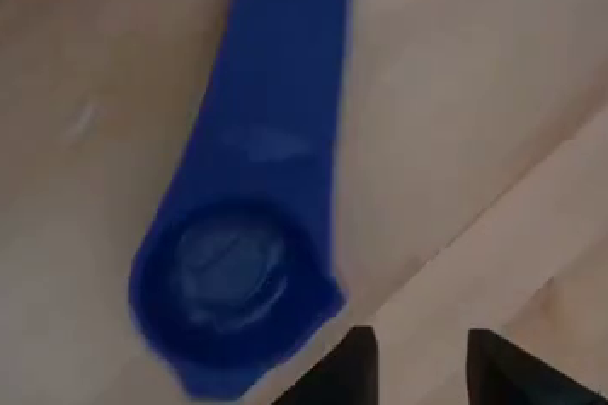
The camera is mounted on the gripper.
* **remaining TCP advance to the blue measuring cup at (x=240, y=240):** 0.06 meters
* **fingertips to the small blue cup at (x=234, y=283):** 0.08 meters
* **lateral gap from the gripper to the blue measuring cup at (x=240, y=240):** left 0.05 meters
